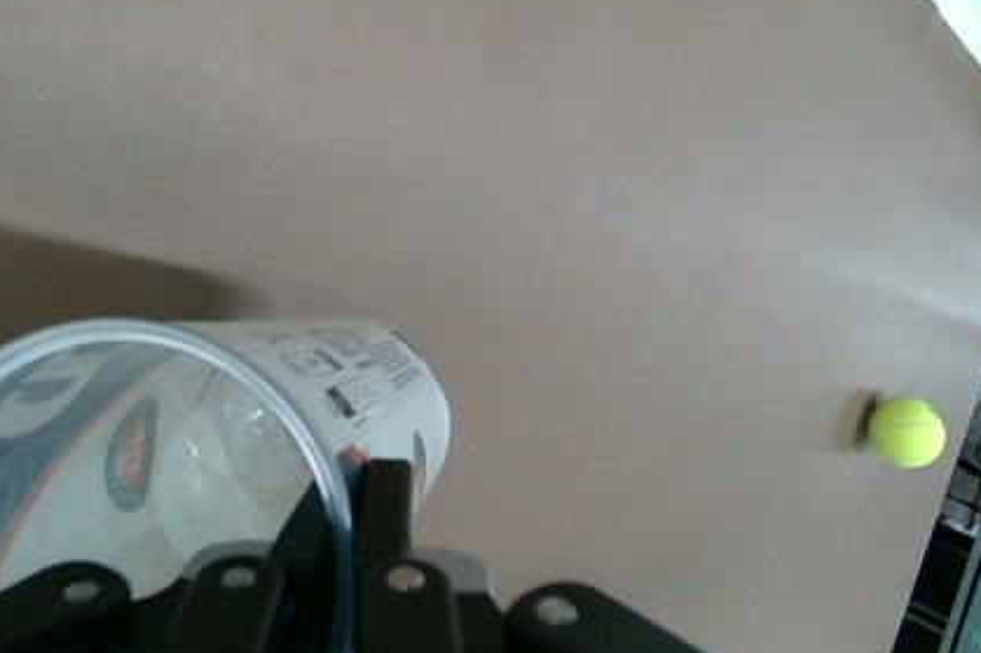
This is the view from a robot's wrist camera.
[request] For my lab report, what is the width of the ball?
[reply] Around 0.084 m across.
